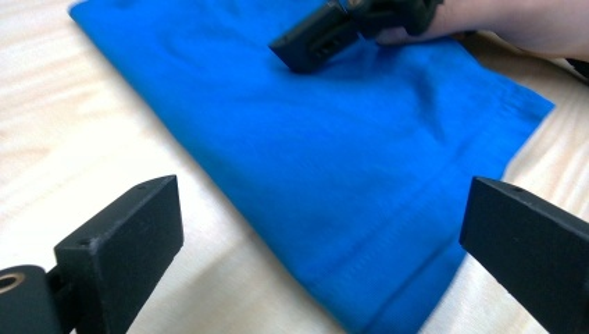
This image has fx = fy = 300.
(1) What's the depth to pixel (517, 311)?
Solution: The depth is 10.8 cm.
(2) What's the depth to pixel (243, 284)?
Solution: The depth is 10.7 cm.
(3) What's the depth to pixel (82, 170)?
Solution: The depth is 12.4 cm.
(4) What's the depth to pixel (448, 189)?
Solution: The depth is 13.0 cm.
